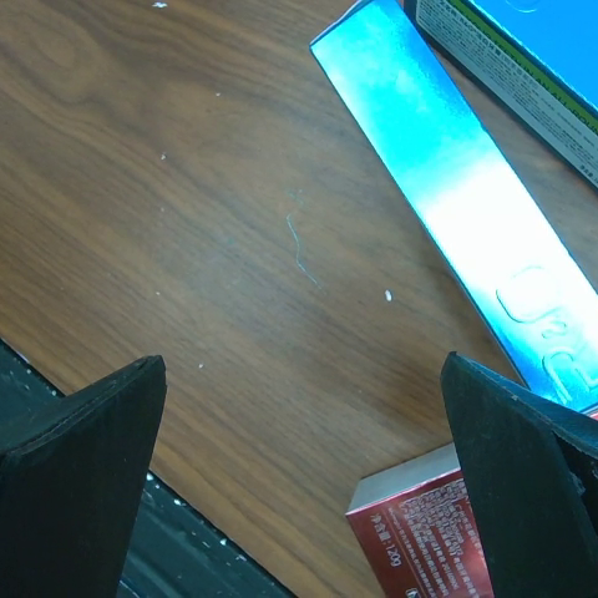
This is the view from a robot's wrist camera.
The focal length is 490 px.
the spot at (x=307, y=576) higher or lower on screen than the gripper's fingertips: lower
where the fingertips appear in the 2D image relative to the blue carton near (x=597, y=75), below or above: below
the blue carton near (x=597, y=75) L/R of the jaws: right
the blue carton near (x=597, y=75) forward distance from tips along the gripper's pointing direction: 3.9 inches
